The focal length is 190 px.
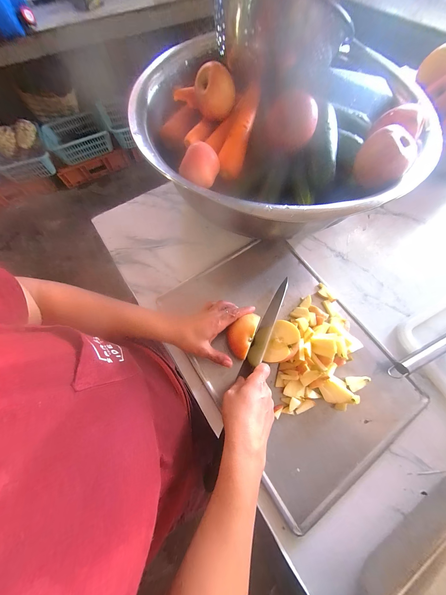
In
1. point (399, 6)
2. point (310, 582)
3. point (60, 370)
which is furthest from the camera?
point (399, 6)

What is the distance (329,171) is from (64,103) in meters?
1.794

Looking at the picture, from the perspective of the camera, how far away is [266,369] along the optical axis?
316mm

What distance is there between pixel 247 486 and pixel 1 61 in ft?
5.263

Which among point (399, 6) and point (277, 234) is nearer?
point (277, 234)

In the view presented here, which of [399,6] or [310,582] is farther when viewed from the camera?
[399,6]

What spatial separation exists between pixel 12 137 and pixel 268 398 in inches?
81.76

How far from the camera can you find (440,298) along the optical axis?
0.411m

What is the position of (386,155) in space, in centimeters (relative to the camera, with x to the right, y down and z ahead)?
(25.4, -22.1, 30.1)

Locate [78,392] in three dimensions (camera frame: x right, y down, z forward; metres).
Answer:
(-0.134, 0.089, 0.180)

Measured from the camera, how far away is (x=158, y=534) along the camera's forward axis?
0.973ft

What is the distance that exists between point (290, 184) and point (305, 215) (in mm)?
138

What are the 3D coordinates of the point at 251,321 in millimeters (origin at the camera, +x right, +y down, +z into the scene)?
(49, 42, 333)

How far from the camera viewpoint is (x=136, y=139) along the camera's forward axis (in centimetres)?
31.1

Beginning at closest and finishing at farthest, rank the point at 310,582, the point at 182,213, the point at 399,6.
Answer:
the point at 310,582 < the point at 182,213 < the point at 399,6

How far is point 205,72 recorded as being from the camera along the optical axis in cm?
35.4

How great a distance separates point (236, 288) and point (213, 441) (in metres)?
0.318

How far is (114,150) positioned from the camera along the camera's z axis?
131.7cm

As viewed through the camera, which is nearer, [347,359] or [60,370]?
[60,370]

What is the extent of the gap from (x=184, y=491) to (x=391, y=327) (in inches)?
19.78

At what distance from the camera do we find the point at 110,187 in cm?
148.9

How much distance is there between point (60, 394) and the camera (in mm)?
168

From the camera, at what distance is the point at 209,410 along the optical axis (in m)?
0.347
